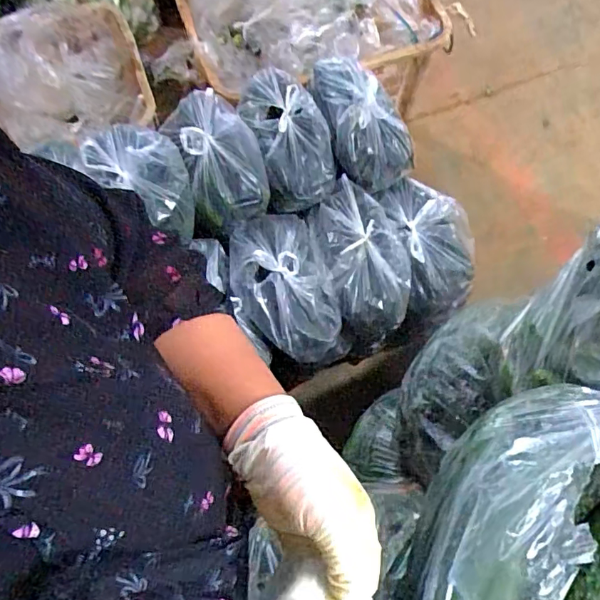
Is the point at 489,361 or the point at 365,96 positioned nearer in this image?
the point at 489,361

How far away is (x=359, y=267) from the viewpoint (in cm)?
104.4

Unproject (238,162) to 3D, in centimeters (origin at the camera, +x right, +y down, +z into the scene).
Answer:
(-13.0, -29.0, 103.7)

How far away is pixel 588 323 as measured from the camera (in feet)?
1.692

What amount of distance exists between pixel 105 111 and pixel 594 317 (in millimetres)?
1162

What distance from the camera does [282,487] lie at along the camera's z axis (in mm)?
289

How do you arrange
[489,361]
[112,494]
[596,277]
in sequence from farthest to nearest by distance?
[489,361]
[596,277]
[112,494]

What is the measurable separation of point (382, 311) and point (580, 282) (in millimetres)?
467

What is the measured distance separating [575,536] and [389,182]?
36.43 inches

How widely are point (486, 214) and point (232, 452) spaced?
1.479 meters

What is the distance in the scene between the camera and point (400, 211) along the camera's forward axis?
113.9 cm

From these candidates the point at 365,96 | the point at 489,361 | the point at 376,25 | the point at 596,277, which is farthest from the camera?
the point at 376,25

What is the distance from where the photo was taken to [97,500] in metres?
0.220

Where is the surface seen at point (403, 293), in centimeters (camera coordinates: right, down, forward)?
(21.4, -1.4, 101.8)

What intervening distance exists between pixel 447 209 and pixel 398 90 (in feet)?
1.672

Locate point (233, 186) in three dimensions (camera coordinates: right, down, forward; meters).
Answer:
(-0.137, -0.233, 1.011)

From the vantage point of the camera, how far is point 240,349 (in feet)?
1.126

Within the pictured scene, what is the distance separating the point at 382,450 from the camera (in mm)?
838

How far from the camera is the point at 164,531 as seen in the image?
245 mm

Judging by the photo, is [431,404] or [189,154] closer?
[431,404]

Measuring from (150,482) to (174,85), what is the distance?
1278 mm

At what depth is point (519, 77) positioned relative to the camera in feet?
6.075
